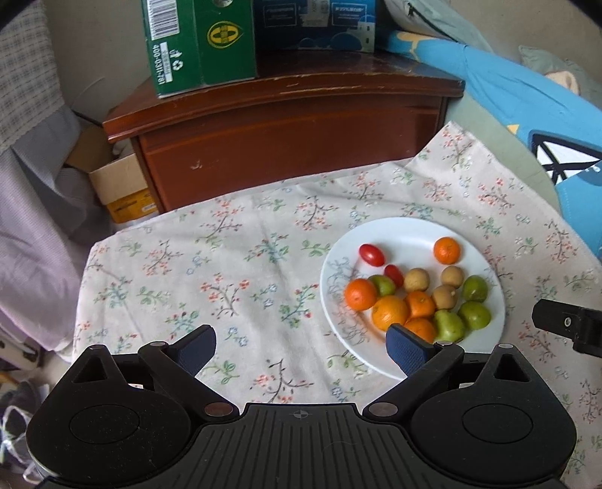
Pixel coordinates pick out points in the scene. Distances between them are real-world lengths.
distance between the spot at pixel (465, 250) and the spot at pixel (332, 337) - 19.4 cm
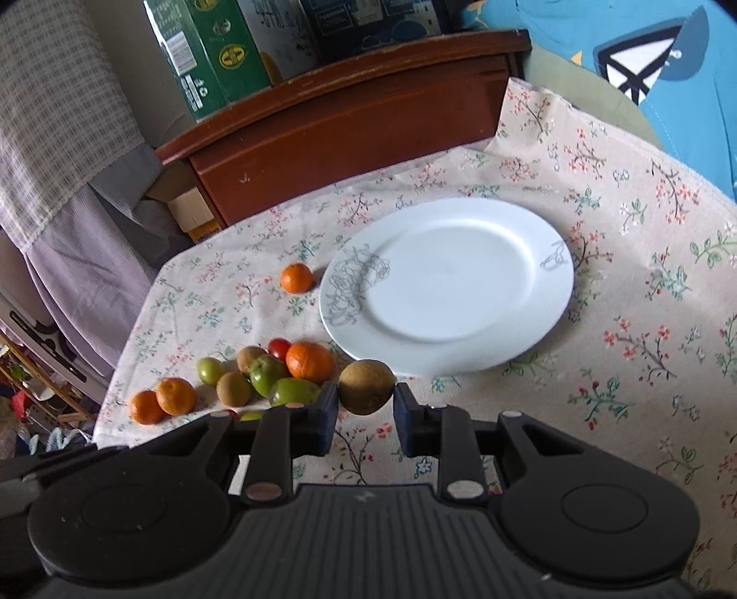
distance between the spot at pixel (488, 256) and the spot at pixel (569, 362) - 11.6 cm
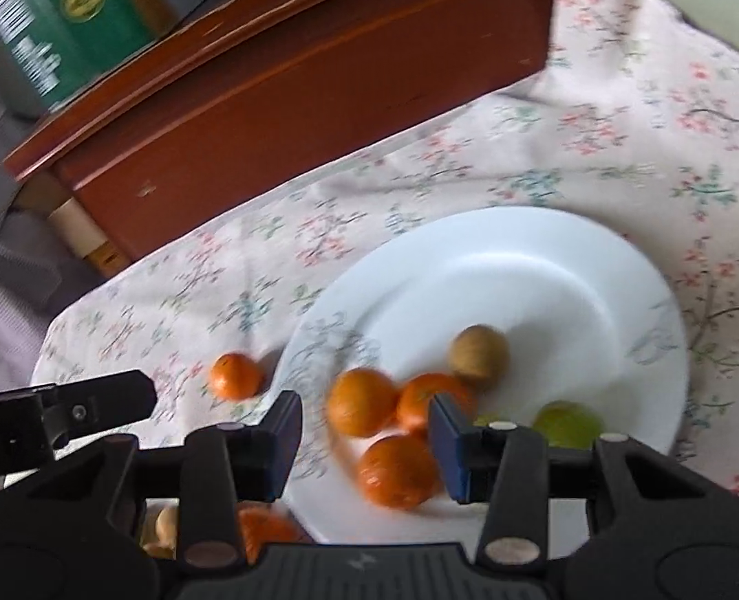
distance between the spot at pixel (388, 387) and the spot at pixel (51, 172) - 34.2 cm
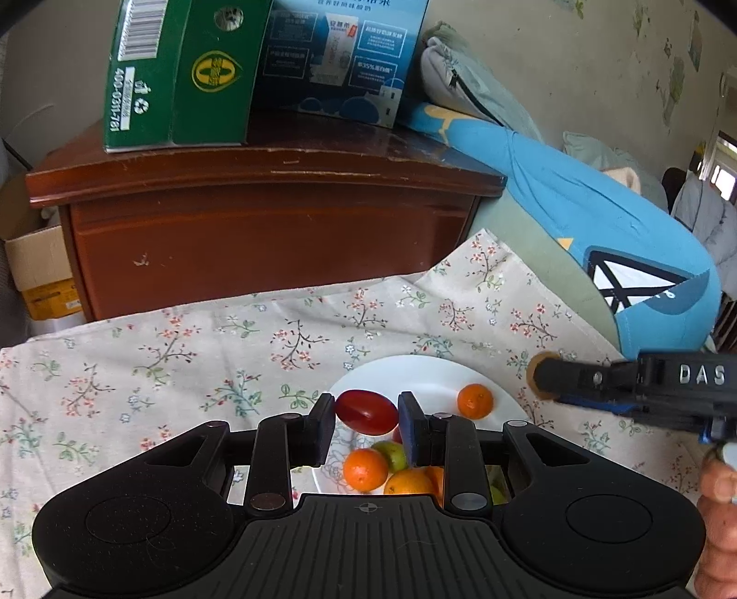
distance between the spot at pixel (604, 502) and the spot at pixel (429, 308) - 35.3 cm
